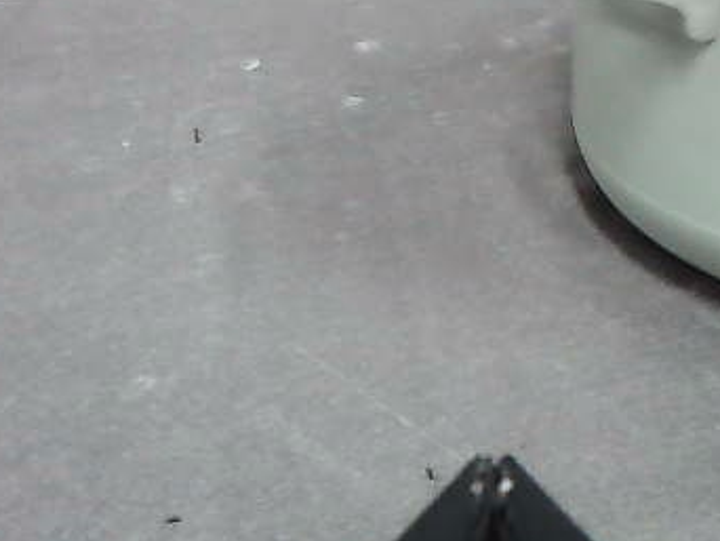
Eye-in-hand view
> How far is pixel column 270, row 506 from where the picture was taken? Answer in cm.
roughly 27.8 centimetres
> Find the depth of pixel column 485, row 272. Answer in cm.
roughly 35.5 centimetres
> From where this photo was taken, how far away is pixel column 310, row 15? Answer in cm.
roughly 61.6 centimetres
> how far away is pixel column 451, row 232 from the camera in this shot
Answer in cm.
roughly 38.3 centimetres
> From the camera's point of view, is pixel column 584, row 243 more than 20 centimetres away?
yes
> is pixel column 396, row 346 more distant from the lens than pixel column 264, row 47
no
